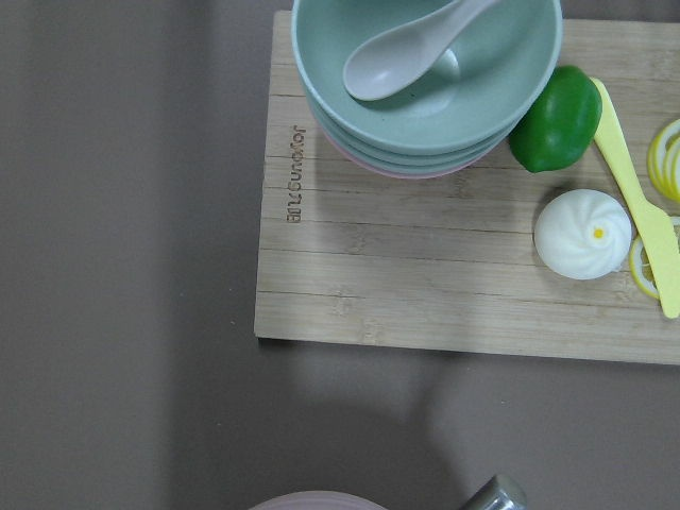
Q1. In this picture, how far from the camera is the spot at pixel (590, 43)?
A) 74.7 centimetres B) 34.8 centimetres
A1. B)

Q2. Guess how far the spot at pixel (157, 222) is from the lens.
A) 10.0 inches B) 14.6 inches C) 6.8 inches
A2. B)

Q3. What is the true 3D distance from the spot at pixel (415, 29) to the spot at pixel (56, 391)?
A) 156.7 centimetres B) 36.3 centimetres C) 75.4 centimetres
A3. B)

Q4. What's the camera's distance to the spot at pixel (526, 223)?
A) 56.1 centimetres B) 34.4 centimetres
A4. B)

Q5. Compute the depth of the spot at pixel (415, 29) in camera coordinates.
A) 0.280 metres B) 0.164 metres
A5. A)

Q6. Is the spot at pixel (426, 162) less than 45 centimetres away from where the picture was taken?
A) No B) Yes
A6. B)

